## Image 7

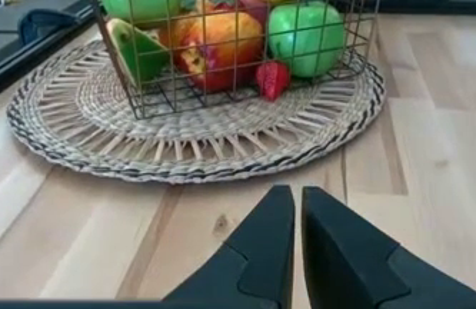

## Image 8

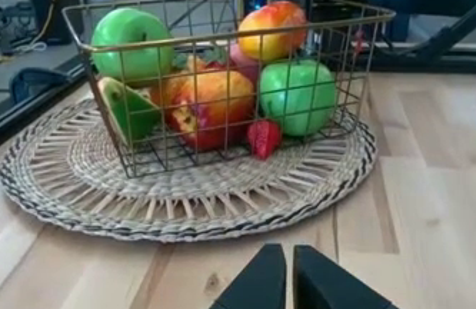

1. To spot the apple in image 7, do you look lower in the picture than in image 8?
No
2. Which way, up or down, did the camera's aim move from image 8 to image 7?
Down
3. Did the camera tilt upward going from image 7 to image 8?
Yes
